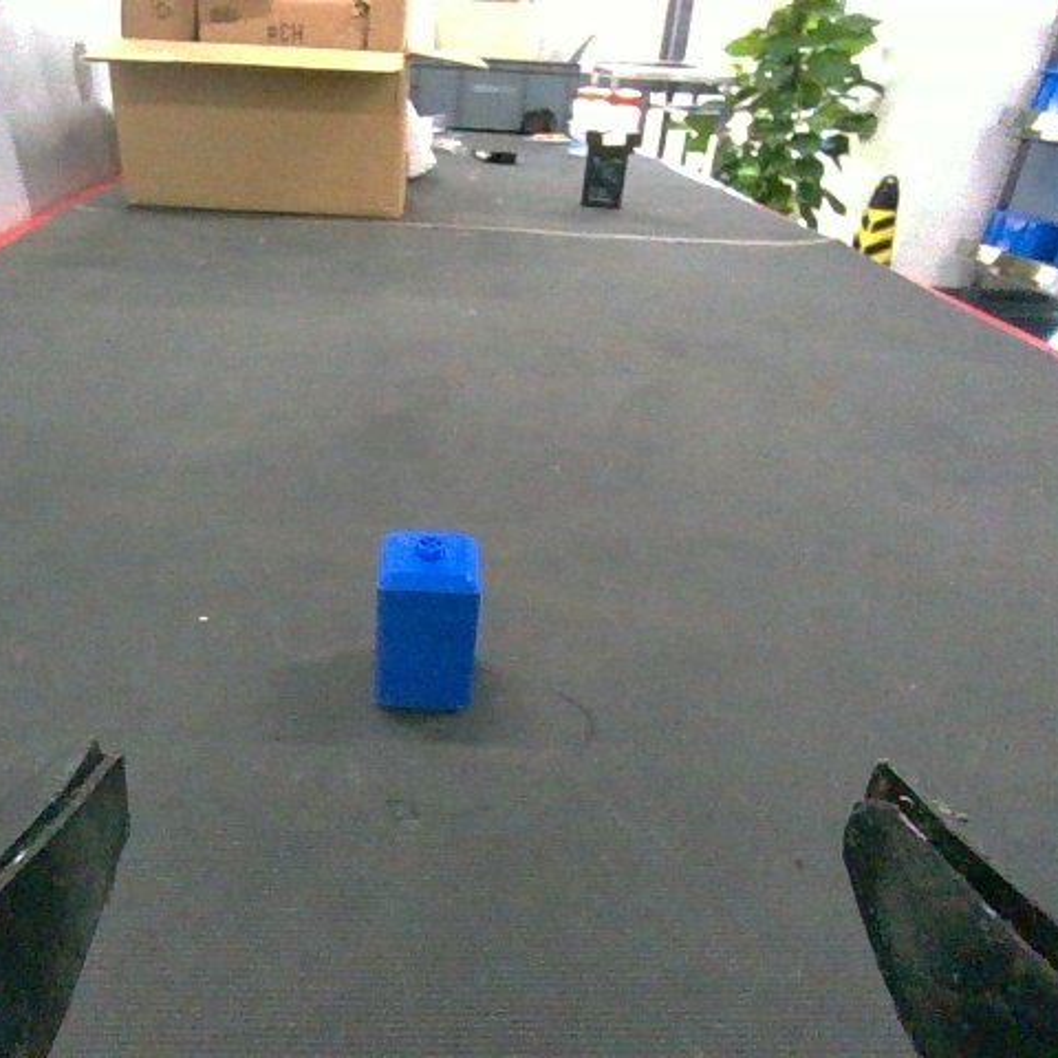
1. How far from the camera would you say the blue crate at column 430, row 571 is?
around 38.9 centimetres
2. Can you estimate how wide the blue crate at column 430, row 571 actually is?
around 4.5 centimetres
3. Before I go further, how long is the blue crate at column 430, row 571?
around 8.2 centimetres
